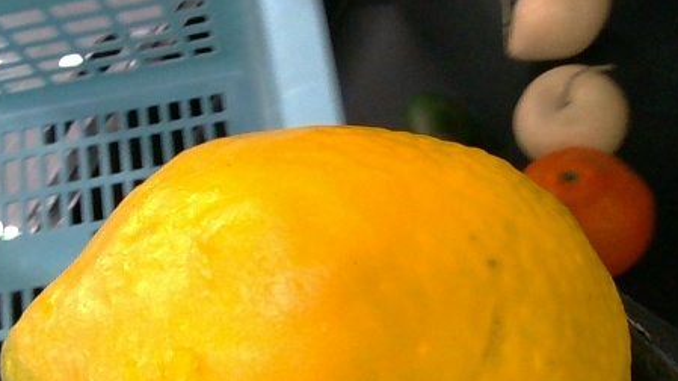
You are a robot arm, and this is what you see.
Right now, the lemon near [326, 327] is 0.044 m from the gripper tips.
